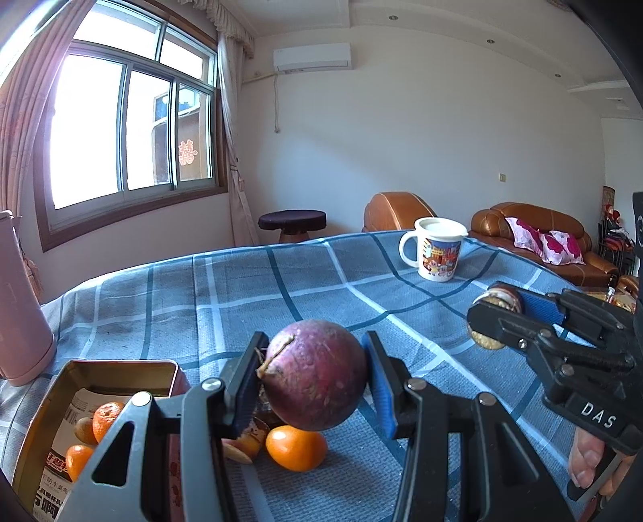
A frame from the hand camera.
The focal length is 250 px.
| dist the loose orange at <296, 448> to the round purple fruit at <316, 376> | 8 cm |
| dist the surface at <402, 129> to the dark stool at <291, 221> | 145 cm |
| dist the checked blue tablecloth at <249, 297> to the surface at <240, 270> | 6 cm |
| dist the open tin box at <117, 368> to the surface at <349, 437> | 21 cm |
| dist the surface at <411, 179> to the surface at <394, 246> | 211 cm |
